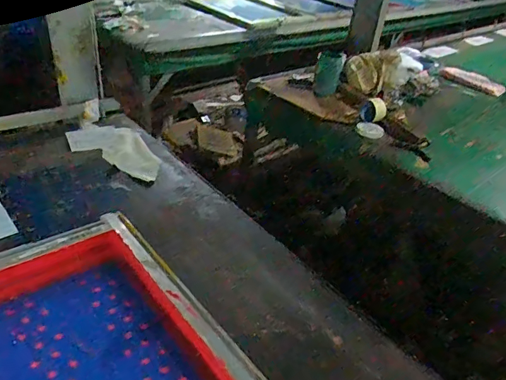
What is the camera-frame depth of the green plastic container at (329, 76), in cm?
161.8
